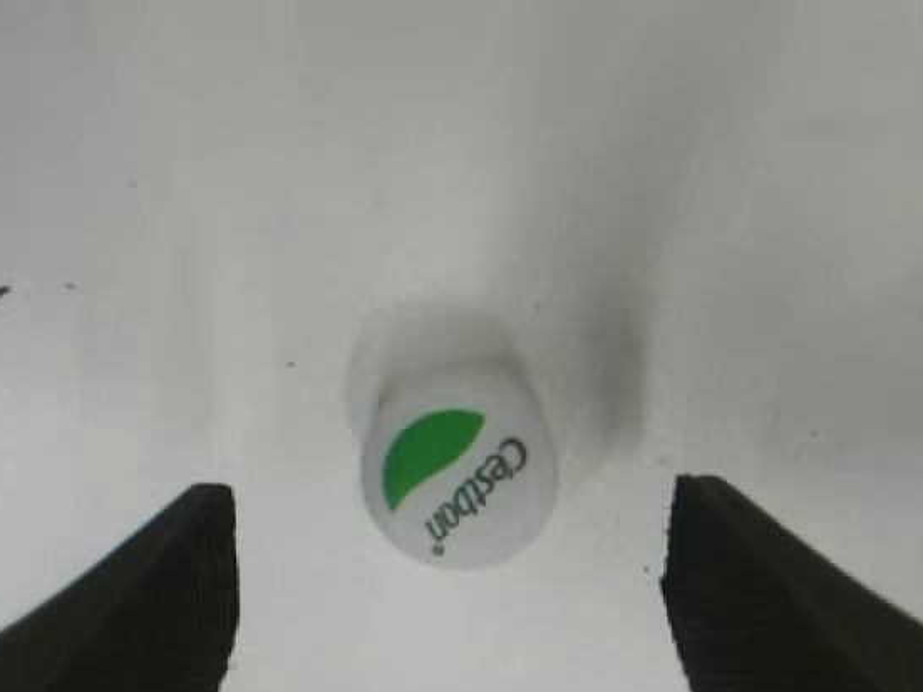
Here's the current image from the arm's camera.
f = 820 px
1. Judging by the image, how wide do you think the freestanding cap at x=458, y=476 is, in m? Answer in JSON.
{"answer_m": 0.030}
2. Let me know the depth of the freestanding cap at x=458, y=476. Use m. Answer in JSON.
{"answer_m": 0.122}
